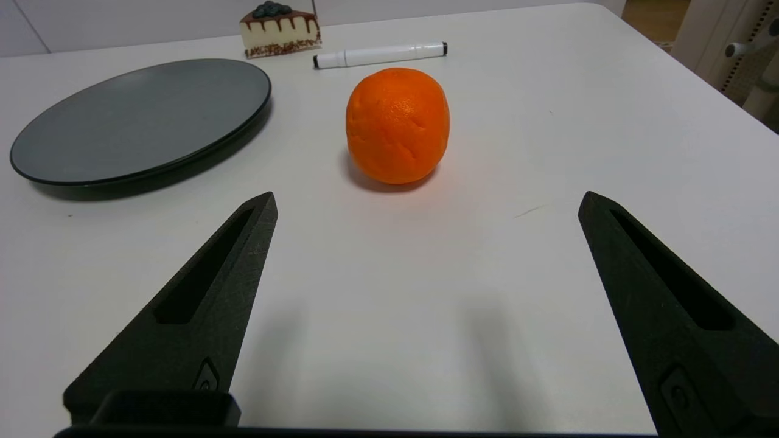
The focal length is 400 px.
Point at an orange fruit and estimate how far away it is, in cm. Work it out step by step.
Position in the image: (398, 124)
Opposite edges: (397, 67), (397, 185)
Apparent size = 185 - 67 = 118 px
Real size ≈ 7.9 cm
Depth = focal length × real size / apparent size = 400 × 7.9 / 118 = 26.8 cm
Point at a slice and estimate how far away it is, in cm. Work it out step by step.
Position in the image: (280, 30)
Opposite edges: (240, 34), (317, 20)
Apparent size = √((317 - 240)² + (34 - 20)²) = 78 px
Real size ≈ 9.4 cm
Depth = focal length × real size / apparent size = 400 × 9.4 / 78 = 48.2 cm
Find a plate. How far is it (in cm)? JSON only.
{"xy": [140, 118], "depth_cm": 39.1}
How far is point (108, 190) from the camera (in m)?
0.321
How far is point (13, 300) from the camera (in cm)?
24.5
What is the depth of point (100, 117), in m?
0.394
